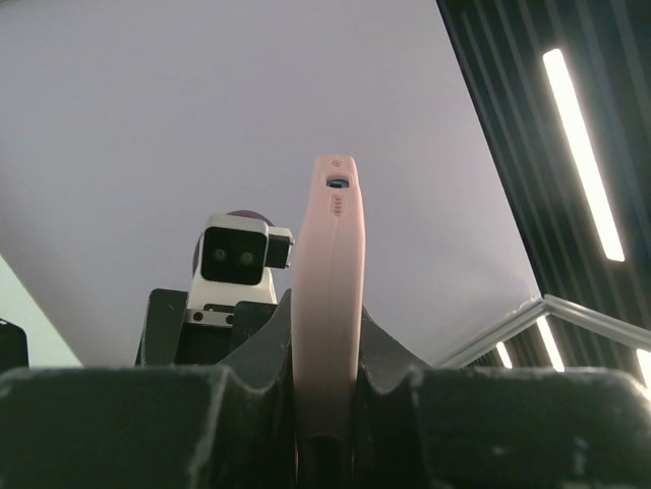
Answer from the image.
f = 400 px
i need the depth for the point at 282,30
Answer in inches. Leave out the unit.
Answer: 29.4
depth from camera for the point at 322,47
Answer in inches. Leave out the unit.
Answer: 30.3
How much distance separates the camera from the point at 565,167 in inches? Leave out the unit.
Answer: 86.8
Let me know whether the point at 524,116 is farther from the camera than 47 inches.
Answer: yes
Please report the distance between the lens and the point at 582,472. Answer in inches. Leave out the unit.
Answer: 1.1
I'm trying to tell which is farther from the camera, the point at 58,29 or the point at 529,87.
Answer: point at 529,87
